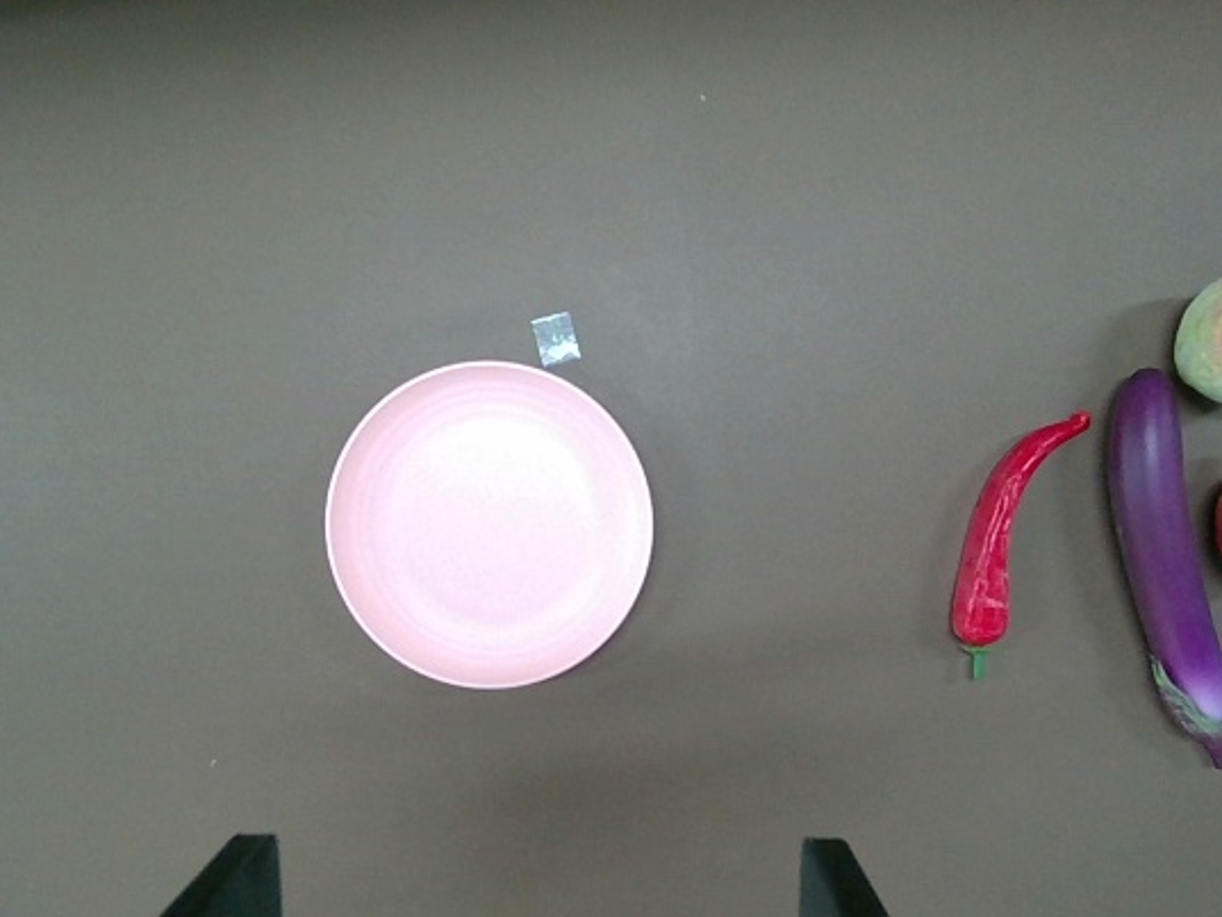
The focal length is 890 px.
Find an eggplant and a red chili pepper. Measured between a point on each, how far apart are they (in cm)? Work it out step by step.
Eggplant: pixel (1145, 485), depth ≈ 52.0 cm
Red chili pepper: pixel (984, 581), depth ≈ 53.7 cm
Offset in the image plane ≈ 10.7 cm
Depth offset = 53.7 - 52.0 = 1.7 cm
Total distance = sqrt(offset in the image plane^2 + depth offset^2) = sqrt(10.7^2 + 1.7^2) = 10.8 cm
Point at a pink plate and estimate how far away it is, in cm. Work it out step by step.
Position in the image: (488, 519)
Edges: (489, 362), (489, 688)
Apparent size = 688 - 362 = 326 px
Physical size ≈ 20.0 cm
Distance from the camera = focal length * physical size / apparent size = 890 * 20.0 / 326 = 54.6 cm
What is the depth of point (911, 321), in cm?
54.3
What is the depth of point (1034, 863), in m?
0.57
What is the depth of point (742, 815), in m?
0.57
